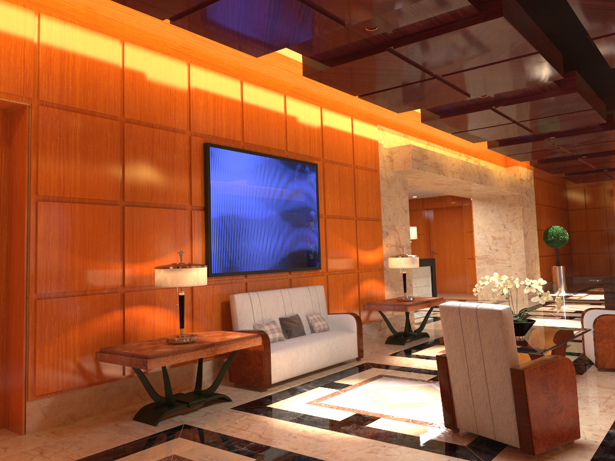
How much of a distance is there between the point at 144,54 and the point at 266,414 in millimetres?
3593

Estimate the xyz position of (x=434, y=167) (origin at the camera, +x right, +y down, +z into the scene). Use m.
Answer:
(2.33, -0.76, 9.76)

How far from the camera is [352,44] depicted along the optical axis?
5.21 m

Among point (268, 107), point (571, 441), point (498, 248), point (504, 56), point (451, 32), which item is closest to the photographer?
point (571, 441)

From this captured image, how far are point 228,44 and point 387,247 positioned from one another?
4.98 metres

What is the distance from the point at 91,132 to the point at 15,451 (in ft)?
8.55

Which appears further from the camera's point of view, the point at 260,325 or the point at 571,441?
the point at 260,325

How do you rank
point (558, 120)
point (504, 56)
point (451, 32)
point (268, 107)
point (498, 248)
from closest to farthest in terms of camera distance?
point (451, 32) < point (504, 56) < point (268, 107) < point (558, 120) < point (498, 248)

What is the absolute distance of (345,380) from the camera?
560cm

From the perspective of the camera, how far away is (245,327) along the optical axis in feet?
18.6

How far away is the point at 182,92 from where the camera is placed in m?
5.62

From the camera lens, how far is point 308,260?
23.0 feet

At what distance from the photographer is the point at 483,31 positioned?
4.78m

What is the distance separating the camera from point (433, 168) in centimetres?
971

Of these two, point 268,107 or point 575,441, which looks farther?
point 268,107

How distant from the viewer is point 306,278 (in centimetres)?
704

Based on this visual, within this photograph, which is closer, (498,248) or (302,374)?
(302,374)

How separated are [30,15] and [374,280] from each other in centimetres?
587

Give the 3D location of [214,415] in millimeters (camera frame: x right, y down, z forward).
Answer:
(-795, 1753, 4530)

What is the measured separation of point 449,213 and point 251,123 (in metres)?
11.6

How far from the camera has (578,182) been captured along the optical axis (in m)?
16.2

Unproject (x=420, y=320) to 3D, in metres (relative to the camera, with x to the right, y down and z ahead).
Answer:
(2.19, 2.16, 10.36)

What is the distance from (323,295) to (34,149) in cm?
382
